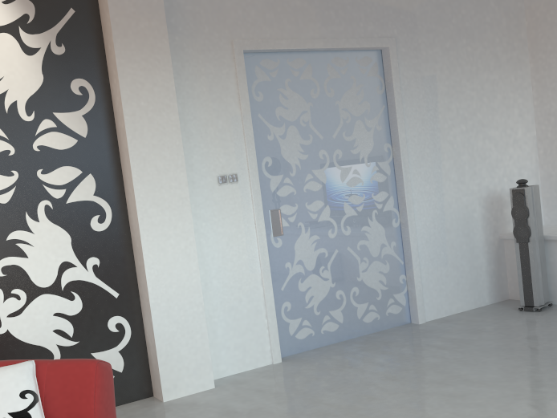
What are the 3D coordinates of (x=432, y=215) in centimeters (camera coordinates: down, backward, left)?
(6, -649, -141)

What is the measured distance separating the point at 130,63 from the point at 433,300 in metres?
3.43

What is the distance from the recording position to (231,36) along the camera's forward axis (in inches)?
217

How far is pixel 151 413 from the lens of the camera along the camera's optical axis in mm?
4739

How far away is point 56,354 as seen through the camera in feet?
15.7

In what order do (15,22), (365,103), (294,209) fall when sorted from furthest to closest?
(365,103), (294,209), (15,22)

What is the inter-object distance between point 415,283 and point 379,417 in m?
2.36

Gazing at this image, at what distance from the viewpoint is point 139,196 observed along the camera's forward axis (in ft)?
16.1

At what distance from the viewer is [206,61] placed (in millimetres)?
5400

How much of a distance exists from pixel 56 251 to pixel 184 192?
959 millimetres

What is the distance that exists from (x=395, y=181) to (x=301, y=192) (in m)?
1.00

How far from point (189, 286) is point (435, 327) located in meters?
2.34

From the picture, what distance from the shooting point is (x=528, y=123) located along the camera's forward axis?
23.4ft

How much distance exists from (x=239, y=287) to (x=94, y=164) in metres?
1.45

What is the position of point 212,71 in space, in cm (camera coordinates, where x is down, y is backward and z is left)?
(-104, -542, 50)

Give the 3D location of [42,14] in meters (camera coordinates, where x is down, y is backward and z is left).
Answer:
(-1.30, -4.81, 1.58)

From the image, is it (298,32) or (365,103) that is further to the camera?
(365,103)

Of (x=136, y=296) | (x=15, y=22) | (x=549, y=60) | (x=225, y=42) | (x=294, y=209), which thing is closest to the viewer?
(x=15, y=22)

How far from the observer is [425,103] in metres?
6.47

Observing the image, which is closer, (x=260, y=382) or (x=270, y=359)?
(x=260, y=382)

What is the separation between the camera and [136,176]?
193 inches

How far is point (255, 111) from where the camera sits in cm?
570
